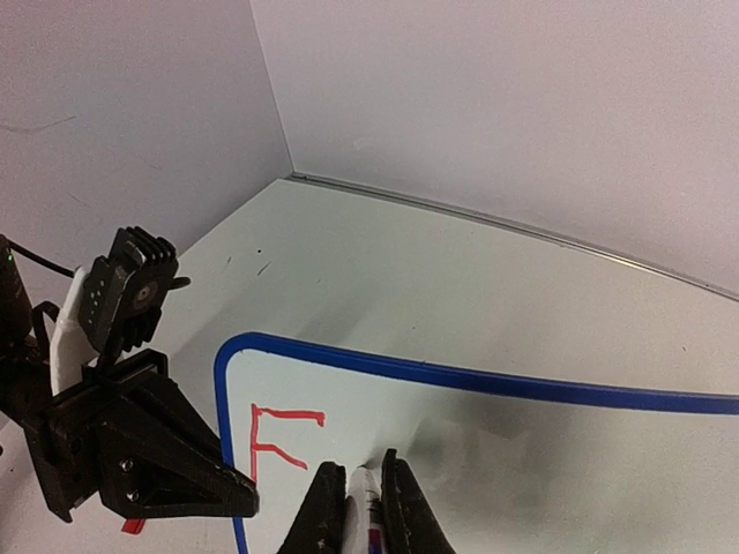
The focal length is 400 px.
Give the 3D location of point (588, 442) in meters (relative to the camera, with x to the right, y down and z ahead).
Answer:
(0.075, 0.054, 0.109)

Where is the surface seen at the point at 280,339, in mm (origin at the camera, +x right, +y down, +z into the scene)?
(-29, 22, 141)

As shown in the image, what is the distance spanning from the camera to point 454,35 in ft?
1.281

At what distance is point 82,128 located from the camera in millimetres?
386

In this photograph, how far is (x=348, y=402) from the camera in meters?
0.135

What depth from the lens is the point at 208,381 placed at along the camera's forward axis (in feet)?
1.239

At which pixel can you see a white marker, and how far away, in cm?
(364, 508), 7.5 cm

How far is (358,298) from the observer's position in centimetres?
43.4

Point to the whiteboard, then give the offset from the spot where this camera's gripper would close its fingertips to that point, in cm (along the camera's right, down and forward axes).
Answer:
(520, 449), offset (5.1, 0.6, 2.3)

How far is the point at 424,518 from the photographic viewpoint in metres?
0.066

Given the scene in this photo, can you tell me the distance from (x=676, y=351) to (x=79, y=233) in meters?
0.699

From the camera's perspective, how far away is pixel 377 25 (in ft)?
1.430

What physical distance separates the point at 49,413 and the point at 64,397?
0.61 inches

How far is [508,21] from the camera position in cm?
34.3

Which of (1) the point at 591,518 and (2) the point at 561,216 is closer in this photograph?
(1) the point at 591,518

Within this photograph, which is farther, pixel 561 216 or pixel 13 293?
pixel 561 216

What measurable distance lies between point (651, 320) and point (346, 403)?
368mm

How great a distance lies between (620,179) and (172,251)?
45.1 centimetres

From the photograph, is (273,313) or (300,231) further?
(300,231)
